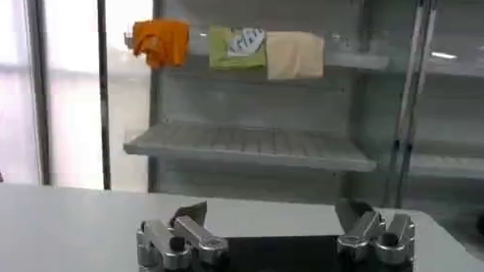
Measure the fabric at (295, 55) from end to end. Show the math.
Physical size ≈ 18.8 cm
Edges: (266, 55), (323, 55)
Apparent size = 323 − 266 = 57 px
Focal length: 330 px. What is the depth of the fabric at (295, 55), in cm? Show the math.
Depth = focal length × physical size ÷ apparent size = 330 × 18.8 ÷ 57 = 108.8 cm
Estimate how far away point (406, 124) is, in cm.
102.1
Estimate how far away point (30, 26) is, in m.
1.636
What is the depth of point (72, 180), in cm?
182.8
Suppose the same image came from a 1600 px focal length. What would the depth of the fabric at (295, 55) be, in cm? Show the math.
Depth = focal length × physical size ÷ apparent size = 1600 × 18.8 ÷ 57 = 527.7 cm
